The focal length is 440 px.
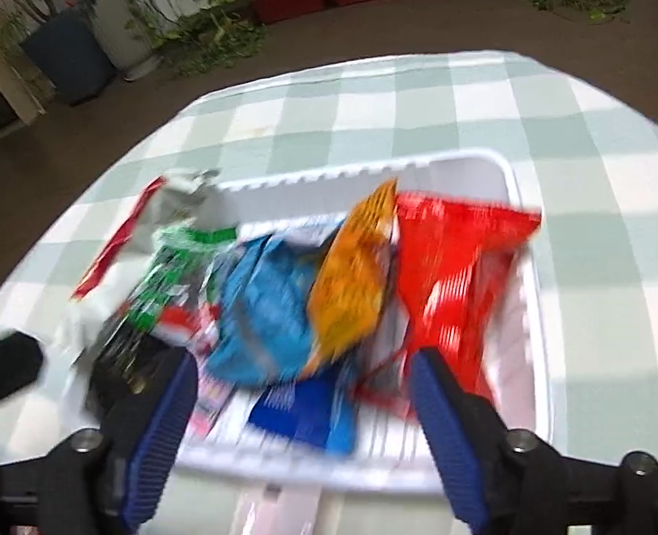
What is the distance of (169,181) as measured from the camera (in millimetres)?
285

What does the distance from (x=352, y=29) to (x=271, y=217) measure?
1.543 meters

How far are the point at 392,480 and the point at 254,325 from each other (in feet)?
0.299

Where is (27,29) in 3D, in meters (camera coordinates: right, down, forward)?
(-1.744, -1.369, 1.831)

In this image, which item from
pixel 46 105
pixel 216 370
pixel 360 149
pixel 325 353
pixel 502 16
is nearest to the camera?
pixel 325 353

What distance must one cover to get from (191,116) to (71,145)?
5.850 feet

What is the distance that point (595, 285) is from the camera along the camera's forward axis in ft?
0.684

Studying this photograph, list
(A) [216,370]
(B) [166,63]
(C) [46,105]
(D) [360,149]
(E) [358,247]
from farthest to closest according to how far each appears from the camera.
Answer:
(C) [46,105]
(B) [166,63]
(D) [360,149]
(A) [216,370]
(E) [358,247]

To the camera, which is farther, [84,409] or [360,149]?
[360,149]

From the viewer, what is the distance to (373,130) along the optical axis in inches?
13.65

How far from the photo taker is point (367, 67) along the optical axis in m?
0.391

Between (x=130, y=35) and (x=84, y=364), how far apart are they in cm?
212.9

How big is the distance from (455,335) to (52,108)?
9.879 ft

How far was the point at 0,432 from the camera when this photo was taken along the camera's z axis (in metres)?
0.265

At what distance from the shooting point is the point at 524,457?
2.82 inches

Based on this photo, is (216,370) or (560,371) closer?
(560,371)

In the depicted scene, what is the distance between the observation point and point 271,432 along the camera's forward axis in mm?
207

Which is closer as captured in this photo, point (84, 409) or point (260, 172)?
point (84, 409)

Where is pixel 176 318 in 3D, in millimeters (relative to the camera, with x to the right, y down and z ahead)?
(-82, 28, 226)

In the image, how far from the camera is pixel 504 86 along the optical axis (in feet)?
1.071

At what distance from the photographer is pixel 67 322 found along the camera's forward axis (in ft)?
0.749

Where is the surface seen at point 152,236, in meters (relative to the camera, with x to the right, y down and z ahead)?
(-0.117, -0.020, 0.274)

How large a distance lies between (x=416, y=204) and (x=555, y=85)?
20.9 cm
